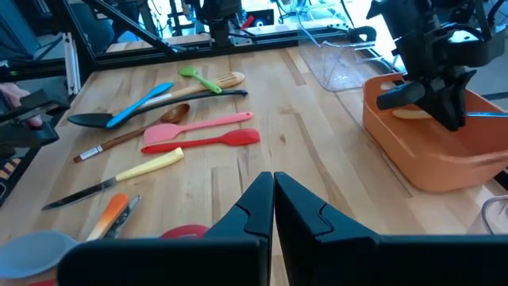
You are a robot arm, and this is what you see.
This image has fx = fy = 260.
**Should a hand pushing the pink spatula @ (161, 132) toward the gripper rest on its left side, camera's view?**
Yes

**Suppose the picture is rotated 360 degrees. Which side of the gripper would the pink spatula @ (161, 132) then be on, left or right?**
Left

